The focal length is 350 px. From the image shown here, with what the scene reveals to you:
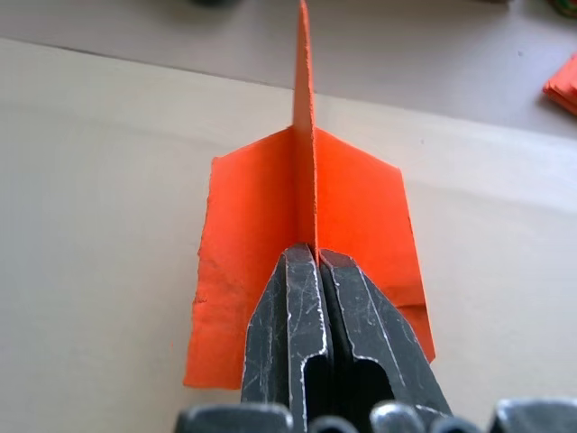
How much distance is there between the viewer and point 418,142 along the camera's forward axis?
180 mm

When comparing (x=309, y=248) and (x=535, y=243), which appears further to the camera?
(x=535, y=243)

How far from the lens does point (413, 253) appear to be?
0.128 m

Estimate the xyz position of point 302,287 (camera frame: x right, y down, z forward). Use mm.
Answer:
(3, 15, 72)

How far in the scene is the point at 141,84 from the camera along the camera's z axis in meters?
0.189

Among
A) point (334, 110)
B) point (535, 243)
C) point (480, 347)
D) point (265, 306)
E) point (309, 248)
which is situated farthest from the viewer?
point (334, 110)

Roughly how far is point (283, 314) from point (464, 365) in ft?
0.300

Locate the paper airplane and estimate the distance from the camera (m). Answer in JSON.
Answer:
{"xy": [352, 207], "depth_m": 0.134}

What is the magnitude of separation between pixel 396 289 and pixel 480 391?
4.6 centimetres

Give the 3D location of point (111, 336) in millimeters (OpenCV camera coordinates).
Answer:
(-60, 42, 120)

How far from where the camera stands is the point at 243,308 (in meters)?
0.104

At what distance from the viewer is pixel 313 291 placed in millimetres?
70

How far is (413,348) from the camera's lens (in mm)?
62

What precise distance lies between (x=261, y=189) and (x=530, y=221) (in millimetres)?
124

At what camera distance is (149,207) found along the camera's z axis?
0.148 meters

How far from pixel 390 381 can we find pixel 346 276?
0.081 ft

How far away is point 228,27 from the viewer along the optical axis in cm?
21.9

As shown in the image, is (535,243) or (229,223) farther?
(535,243)
